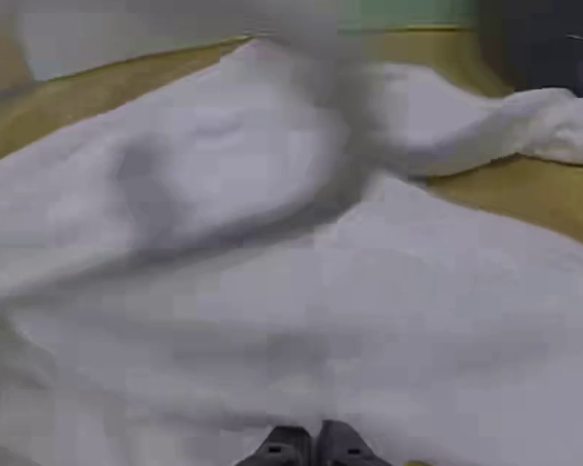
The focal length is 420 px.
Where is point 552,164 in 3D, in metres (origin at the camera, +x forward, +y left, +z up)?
(0.242, -0.174, 0.048)

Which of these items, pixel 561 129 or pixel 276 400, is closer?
pixel 276 400

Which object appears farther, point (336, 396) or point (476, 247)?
point (476, 247)

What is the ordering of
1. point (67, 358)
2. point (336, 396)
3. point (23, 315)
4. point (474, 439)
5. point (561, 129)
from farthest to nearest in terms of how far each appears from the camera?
1. point (561, 129)
2. point (23, 315)
3. point (67, 358)
4. point (336, 396)
5. point (474, 439)

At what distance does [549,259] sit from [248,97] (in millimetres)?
290

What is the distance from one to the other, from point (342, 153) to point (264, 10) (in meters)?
0.457

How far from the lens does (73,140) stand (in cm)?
38.9

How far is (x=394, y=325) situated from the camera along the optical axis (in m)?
0.161

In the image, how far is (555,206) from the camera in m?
0.208

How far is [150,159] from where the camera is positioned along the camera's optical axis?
0.311m

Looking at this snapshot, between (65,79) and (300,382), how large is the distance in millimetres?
791

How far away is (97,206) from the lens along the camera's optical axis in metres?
0.273

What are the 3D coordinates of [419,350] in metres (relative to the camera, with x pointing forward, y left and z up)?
(0.152, -0.049, -0.046)

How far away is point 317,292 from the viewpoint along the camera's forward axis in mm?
181

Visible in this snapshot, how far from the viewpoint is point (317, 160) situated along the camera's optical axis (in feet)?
0.841

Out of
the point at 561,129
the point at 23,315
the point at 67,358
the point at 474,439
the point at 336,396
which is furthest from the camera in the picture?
the point at 561,129

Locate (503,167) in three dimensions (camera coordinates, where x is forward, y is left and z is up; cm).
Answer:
(24.6, -13.7, 4.4)

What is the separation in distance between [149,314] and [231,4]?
57.4 cm

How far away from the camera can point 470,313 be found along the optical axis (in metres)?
0.159

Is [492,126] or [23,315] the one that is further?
[492,126]

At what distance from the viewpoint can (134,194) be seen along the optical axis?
274 millimetres

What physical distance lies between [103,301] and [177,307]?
0.044m

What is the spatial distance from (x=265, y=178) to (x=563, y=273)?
0.176m
